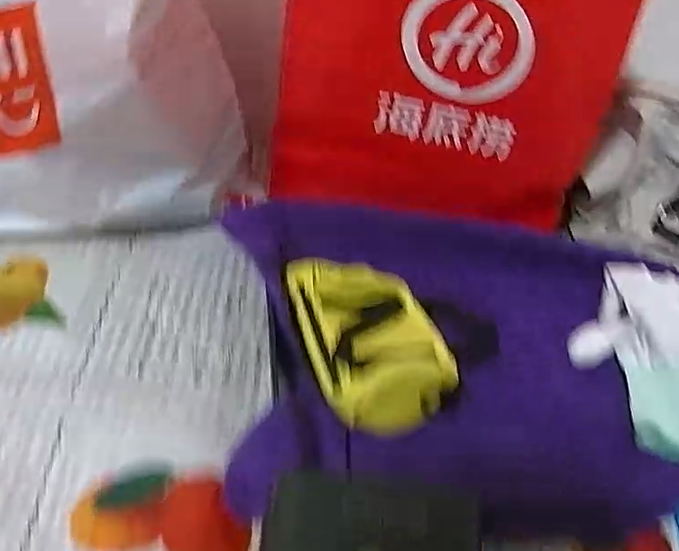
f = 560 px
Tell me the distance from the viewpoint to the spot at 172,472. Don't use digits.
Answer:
Two hundred thirty-five millimetres.
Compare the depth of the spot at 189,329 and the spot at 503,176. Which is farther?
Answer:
The spot at 503,176.
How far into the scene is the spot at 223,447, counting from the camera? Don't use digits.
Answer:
Two hundred fifty-one millimetres.
